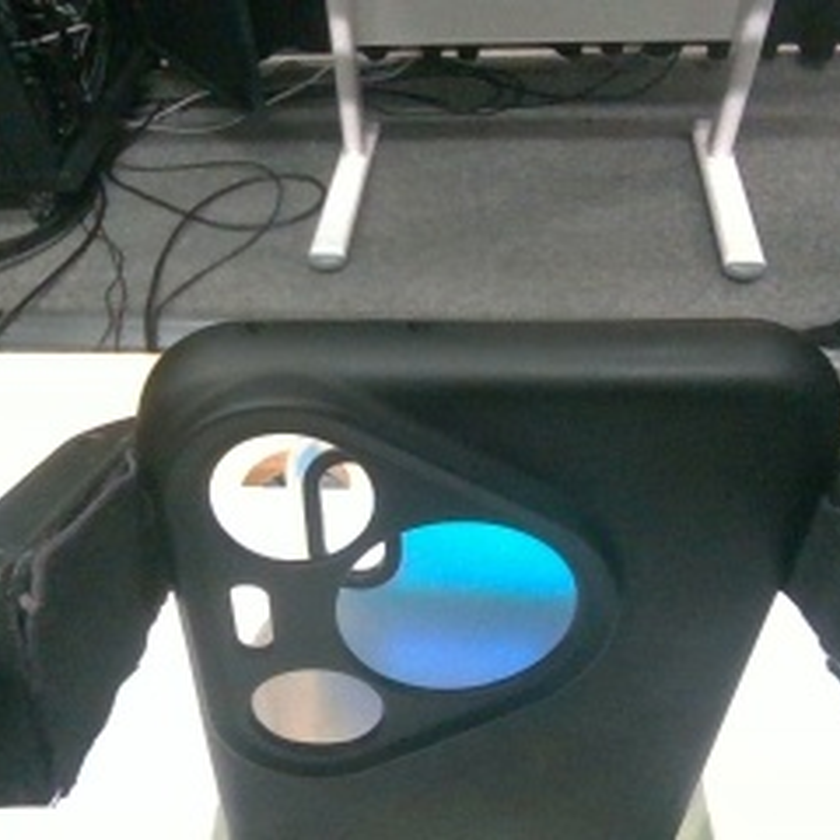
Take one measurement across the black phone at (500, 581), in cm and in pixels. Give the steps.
Actual size ~ 7.0 cm
Opposite edges: (176, 581), (782, 581)
Apparent size = 782 - 176 = 606 px
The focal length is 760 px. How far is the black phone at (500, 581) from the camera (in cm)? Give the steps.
Depth = focal length * actual size / apparent size = 760 * 7.0 / 606 = 8.8 cm
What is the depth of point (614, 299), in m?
1.337
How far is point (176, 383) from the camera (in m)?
0.078
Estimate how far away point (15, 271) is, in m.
1.494
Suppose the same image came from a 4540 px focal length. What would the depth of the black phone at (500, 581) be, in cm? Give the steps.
Depth = focal length * actual size / apparent size = 4540 * 7.0 / 606 = 52.4 cm
